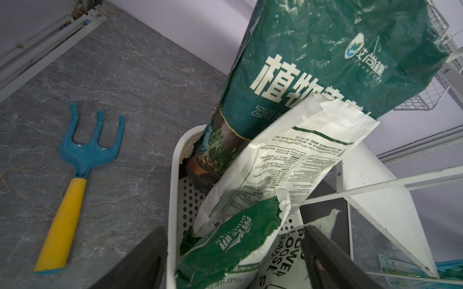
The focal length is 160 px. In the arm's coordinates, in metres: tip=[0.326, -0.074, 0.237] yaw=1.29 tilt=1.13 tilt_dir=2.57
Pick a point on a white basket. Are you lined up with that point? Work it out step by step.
White basket: at (187, 198)
Going straight down, the gripper lands at: (173, 245)
Error right in the image ≈ 0.030 m
Error up in the image ≈ 0.075 m
Image right, in the arm's axes = (cos(yaw), sin(yaw)) = (cos(1.29), sin(1.29)) = (0.277, 0.961)
Image up, in the arm's axes = (-sin(yaw), cos(yaw)) = (-0.961, 0.277)
Move = error right × image right + error up × image up = 0.030 × (0.277, 0.961) + 0.075 × (-0.961, 0.277) = (-0.064, 0.050) m
New position = tip + move = (0.326, -0.074) + (-0.064, 0.050) = (0.262, -0.024) m
Length of the move = √((-0.064)² + 0.050²) = 0.081 m
Lined up (within 0.02 m)? 0.081 ≥ 0.02, so no
